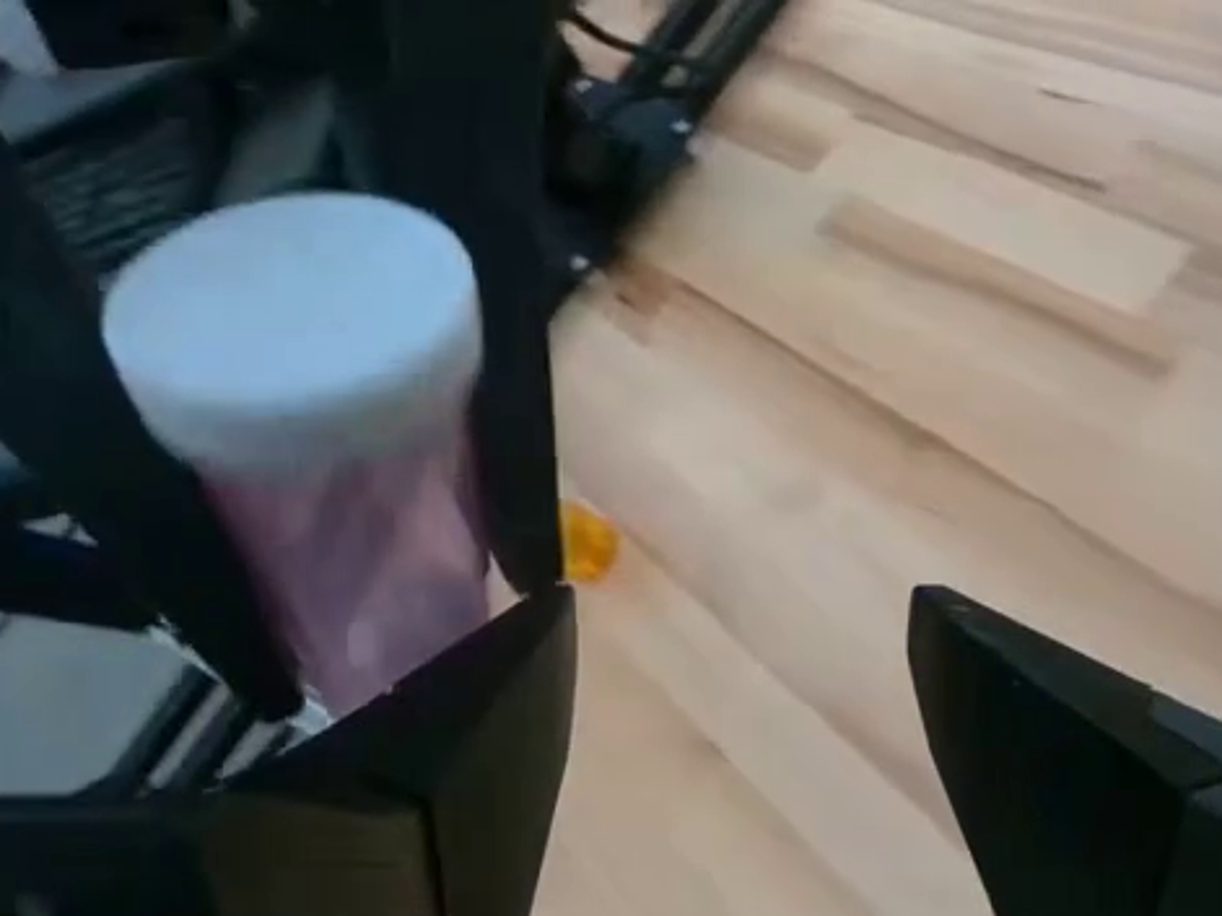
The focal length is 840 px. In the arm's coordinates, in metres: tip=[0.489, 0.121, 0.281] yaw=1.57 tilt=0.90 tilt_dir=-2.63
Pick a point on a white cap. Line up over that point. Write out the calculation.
White cap: at (297, 323)
Going straight down, the gripper lands at: (751, 618)
Offset right in the image ≈ -0.001 m
Offset up in the image ≈ 0.008 m
Image right, in the arm's axes = (cos(yaw), sin(yaw)) = (cos(1.57), sin(1.57)) = (0.001, 1.000)
Image up, in the arm's axes = (-sin(yaw), cos(yaw)) = (-1.000, 0.001)
Move = offset right · image right + offset up · image up = -0.001 · (0.001, 1.000) + 0.008 · (-1.000, 0.001) = (-0.008, -0.001) m
Goal = tip + move = (0.489, 0.121) + (-0.008, -0.001) = (0.481, 0.120) m
Length of the move = √((-0.008)² + (-0.001)²) = 0.008 m
Already lined up (within 0.02 m)? 0.008 < 0.02, so yes
